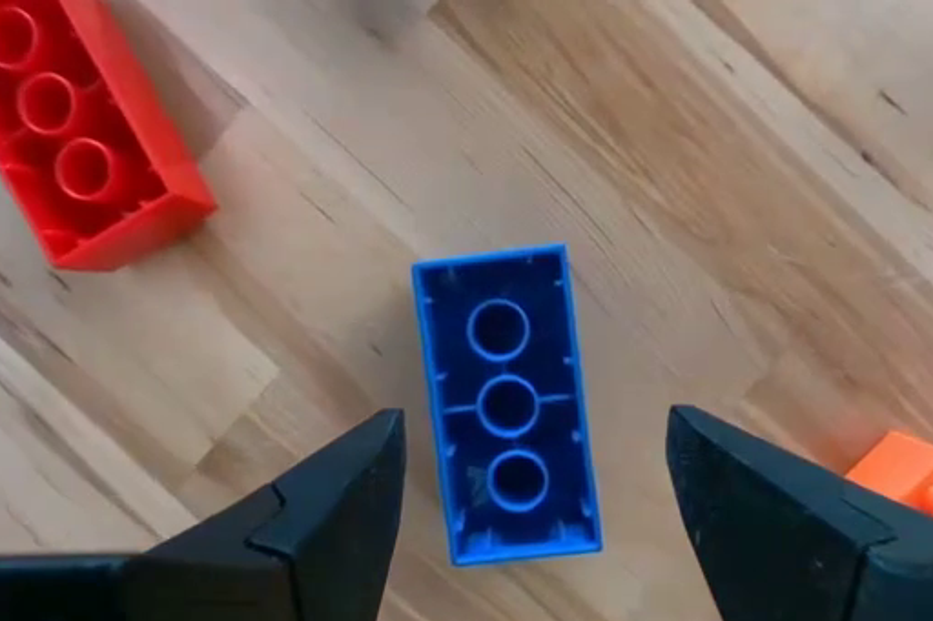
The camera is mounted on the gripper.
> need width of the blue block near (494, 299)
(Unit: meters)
About 0.031 m.
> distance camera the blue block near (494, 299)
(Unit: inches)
I'd estimate 4.8 in.
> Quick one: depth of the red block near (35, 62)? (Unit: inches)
Close to 4.9 in.
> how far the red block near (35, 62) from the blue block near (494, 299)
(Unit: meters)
It comes to 0.110 m.
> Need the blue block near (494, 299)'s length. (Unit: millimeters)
Roughly 64 mm at its longest.
